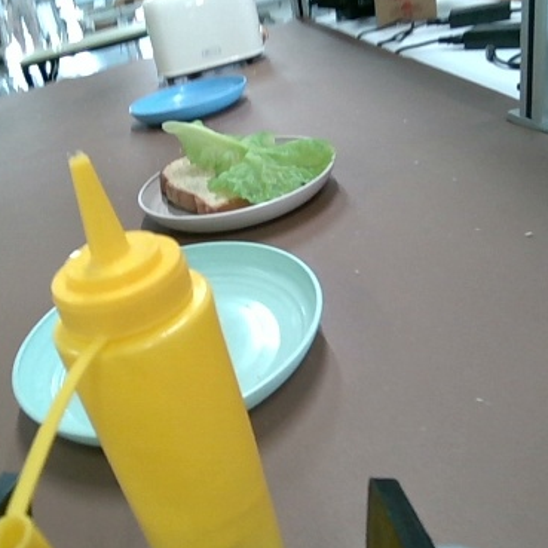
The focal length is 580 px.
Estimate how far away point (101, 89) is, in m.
1.317
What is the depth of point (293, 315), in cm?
36.3
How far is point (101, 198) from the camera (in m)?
0.149
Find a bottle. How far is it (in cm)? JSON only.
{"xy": [158, 388], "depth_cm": 15.2}
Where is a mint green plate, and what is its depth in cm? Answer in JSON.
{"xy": [266, 293], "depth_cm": 39.6}
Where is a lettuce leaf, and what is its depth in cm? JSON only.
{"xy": [257, 167], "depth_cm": 53.1}
